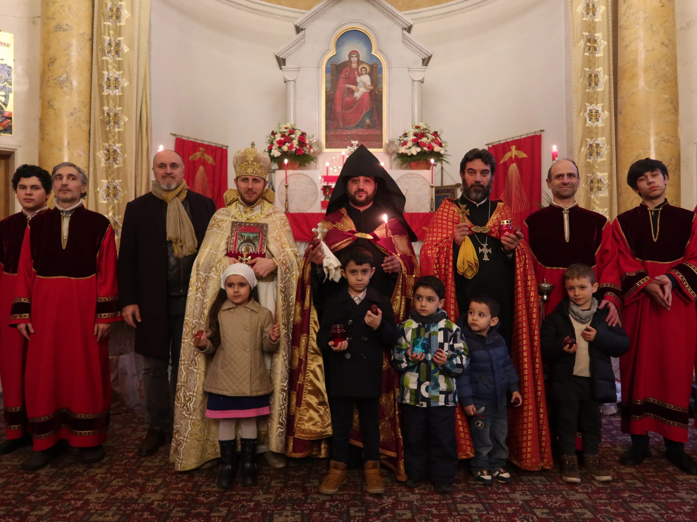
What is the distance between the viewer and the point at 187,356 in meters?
3.65

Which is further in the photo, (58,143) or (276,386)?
(58,143)

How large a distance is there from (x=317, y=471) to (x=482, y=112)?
27.5 ft

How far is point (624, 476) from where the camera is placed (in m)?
3.52

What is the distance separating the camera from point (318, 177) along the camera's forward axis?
854 cm

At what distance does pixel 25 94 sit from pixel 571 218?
642 centimetres

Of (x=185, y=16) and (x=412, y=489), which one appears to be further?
(x=185, y=16)

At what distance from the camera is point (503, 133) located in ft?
32.1

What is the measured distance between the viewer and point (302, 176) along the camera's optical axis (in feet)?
28.0

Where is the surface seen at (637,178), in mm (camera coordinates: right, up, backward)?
(2193, 625, -3909)

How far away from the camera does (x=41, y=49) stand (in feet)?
20.2

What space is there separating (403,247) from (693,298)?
211cm

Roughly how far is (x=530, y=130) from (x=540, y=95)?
1.99 feet

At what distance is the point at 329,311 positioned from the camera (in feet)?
11.0

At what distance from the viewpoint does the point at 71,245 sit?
12.5 ft

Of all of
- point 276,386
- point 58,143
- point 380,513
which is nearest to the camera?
point 380,513

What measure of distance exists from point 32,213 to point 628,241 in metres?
4.68

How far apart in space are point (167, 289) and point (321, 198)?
191 inches

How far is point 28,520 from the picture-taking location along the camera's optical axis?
115 inches

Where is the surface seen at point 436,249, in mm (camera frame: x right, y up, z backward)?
(642, 85, -3740)

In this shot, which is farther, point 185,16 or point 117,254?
point 185,16

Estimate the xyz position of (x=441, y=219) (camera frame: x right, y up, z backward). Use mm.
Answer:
(695, 313, -3830)

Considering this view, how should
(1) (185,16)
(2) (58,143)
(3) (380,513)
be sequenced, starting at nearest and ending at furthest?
(3) (380,513) → (2) (58,143) → (1) (185,16)
